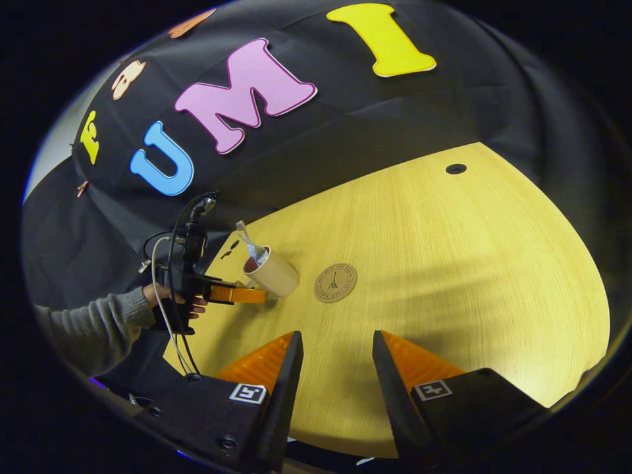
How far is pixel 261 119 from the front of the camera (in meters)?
0.483

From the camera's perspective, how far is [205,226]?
914 mm

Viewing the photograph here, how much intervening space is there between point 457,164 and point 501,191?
0.549ft

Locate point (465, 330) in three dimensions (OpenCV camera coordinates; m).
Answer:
(0.163, 0.117, 0.168)

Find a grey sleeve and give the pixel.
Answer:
[87, 323]

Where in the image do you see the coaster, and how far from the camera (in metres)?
[335,282], 0.356 metres

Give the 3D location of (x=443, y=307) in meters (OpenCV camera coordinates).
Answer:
(0.152, 0.097, 0.207)

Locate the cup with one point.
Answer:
[274, 275]

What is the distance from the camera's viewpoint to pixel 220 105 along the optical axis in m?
0.438

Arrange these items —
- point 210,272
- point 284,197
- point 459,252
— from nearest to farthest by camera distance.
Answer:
point 459,252 < point 284,197 < point 210,272

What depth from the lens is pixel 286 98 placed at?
427 mm

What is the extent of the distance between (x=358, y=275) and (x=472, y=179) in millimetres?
322

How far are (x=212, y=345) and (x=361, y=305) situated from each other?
417mm

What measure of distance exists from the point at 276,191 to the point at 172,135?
1.505 ft

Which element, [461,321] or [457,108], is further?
[457,108]

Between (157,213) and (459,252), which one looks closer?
(459,252)

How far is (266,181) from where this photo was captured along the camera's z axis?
26.57 inches

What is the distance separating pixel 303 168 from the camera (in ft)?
2.027

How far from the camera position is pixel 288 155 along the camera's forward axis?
22.90 inches

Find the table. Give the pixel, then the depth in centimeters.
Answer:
(471, 276), 21.0 centimeters

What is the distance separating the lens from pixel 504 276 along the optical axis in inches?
6.88
